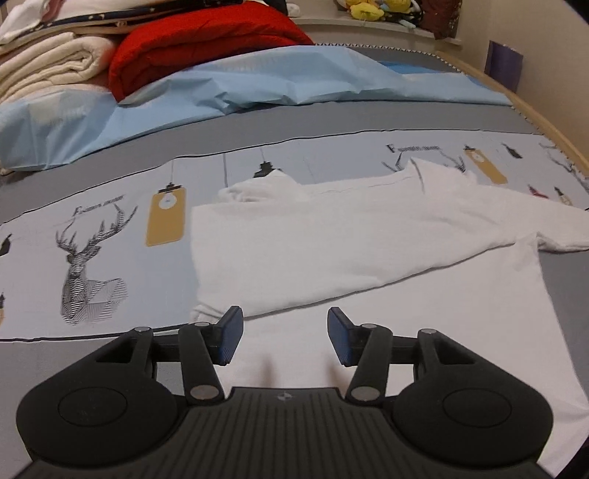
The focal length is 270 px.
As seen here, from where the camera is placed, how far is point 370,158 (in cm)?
45.4

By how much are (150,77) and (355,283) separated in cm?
68.3

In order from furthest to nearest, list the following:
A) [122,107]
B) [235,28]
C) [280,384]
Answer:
[122,107] → [235,28] → [280,384]

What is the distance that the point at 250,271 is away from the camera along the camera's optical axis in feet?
1.058

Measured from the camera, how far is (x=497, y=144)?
0.508 meters

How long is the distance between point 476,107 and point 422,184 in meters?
0.565

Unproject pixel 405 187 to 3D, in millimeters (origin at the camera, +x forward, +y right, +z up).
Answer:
(405, 187, 95)

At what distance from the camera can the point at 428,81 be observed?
27.53 inches

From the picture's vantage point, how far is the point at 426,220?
0.361 meters

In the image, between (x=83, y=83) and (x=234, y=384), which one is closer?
(x=234, y=384)

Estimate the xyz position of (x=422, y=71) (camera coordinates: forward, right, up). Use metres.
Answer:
(0.787, 0.504, 0.659)

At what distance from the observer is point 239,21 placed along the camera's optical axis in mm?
485

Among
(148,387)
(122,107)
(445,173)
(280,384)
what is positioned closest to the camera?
(148,387)

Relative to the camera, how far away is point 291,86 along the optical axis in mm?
578

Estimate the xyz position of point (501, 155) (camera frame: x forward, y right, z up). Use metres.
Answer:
(0.479, 0.502, 0.217)

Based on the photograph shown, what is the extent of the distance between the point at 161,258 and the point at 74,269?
6.32 inches

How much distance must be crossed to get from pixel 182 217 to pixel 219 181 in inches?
3.53

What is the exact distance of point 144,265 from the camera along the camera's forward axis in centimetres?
33.1

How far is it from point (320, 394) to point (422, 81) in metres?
0.949

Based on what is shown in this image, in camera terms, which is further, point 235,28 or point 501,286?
point 235,28

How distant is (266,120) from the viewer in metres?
0.549

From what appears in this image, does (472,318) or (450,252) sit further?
(450,252)

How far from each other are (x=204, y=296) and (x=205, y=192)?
0.593 ft
